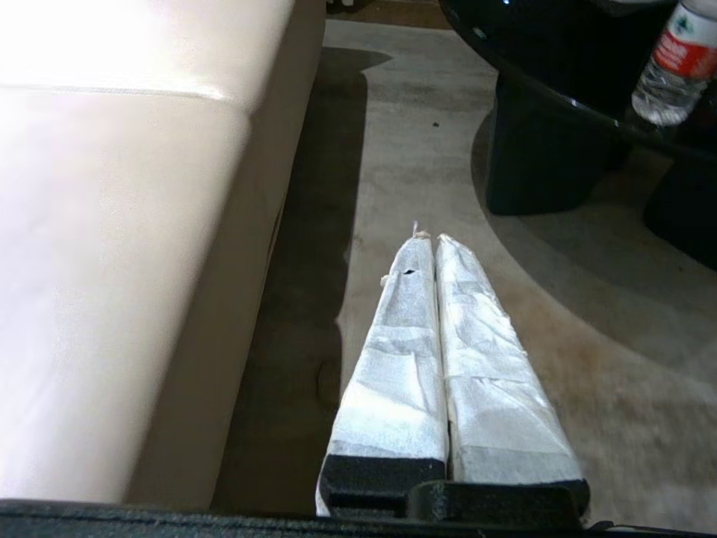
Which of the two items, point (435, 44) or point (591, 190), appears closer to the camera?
point (591, 190)

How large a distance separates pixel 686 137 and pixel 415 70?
1078 millimetres

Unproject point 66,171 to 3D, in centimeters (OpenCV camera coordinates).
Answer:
(-26.9, -9.0, 46.5)

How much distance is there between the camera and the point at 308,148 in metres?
1.229

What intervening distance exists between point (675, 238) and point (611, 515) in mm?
661

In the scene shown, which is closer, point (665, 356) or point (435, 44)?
point (665, 356)

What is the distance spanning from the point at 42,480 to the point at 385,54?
5.037 feet

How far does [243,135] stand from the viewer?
1.850 feet

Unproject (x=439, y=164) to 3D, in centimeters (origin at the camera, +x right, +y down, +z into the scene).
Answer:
(20.3, -26.1, 120.3)

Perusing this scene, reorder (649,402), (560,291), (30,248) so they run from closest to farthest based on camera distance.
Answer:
(30,248) → (649,402) → (560,291)

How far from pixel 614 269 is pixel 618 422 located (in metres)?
0.349

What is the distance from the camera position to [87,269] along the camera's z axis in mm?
389

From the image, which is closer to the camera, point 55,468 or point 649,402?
point 55,468

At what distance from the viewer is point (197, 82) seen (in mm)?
598

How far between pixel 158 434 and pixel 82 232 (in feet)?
0.599

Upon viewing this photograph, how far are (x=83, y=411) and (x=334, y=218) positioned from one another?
786mm

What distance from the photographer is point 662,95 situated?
535mm

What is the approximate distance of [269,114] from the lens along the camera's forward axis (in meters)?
0.660

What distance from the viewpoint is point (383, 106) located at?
4.480 feet

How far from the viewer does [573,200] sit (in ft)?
3.481

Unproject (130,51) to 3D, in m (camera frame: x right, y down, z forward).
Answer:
(-0.288, -0.275, 0.634)

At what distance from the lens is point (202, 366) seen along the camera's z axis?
1.457 ft

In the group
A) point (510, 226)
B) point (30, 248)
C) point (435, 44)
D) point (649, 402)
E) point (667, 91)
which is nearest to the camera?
point (30, 248)
